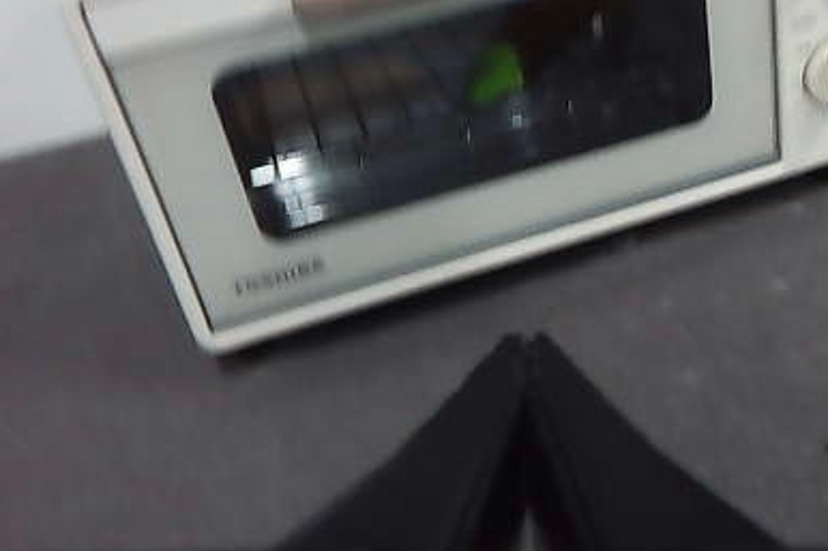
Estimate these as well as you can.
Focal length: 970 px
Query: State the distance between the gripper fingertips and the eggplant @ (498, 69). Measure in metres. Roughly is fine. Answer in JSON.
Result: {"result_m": 0.34}
